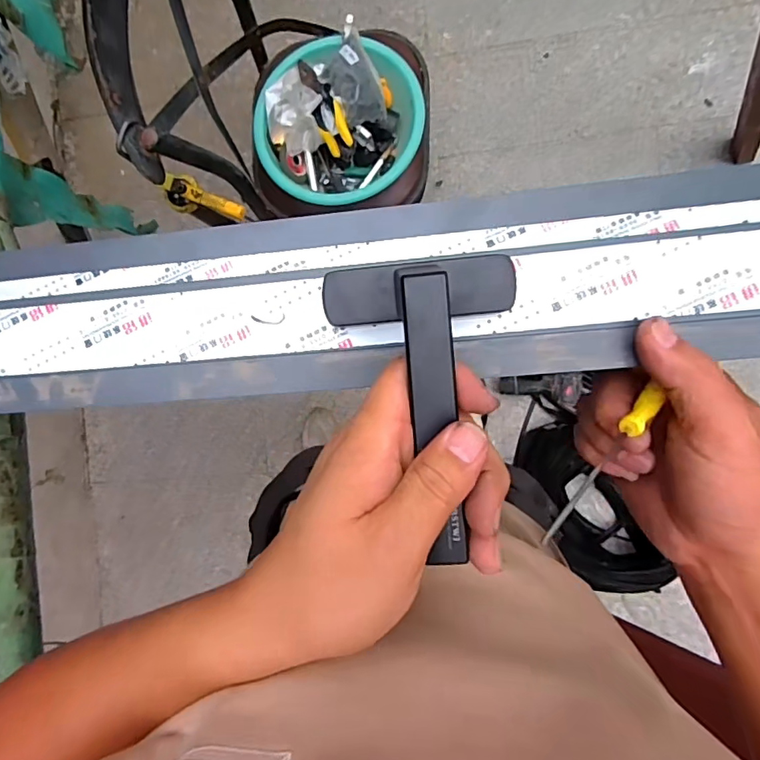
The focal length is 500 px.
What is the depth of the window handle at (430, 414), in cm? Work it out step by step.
Edges: (416, 265), (448, 565)
Actual size ≈ 15.0 cm
Apparent size = √((448 - 416)² + (565 - 265)²) = 302 px
Depth = focal length · actual size / apparent size = 500 · 15.0 / 302 = 24.8 cm
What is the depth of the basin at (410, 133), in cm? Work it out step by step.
Edges: (337, 36), (337, 211)
Actual size ≈ 34.5 cm
Apparent size = 211 - 36 = 175 px
Depth = focal length · actual size / apparent size = 500 · 34.5 / 175 = 98.6 cm
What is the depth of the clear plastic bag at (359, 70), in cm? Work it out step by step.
Edges: (343, 27), (384, 120)
Actual size ≈ 19.4 cm
Apparent size = √((384 - 343)² + (120 - 27)²) = 102 px
Depth = focal length · actual size / apparent size = 500 · 19.4 / 102 = 95.1 cm
